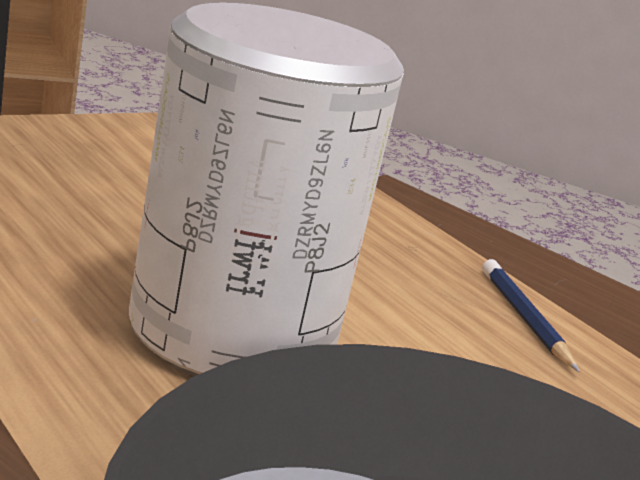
Tell me the distance between the camera and the pencil located at [529, 312]. Answer in cm. Roughly is fine. Return JSON. Answer: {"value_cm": 42}
Is the can located at [258, 182] more distant from the camera than 73 cm? Return JSON. Answer: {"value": false}
distance from camera to point [97, 62] in cm? Roughly is fine. Return JSON. Answer: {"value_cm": 383}
What's the difference between how far point [301, 8] is and how far point [478, 325] is from the camera in cm? Roughly is fine. Return JSON. Answer: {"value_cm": 343}
How much further from the lens than point [323, 478] is point [605, 227] in cm? Roughly is fine. Return JSON. Answer: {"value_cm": 323}
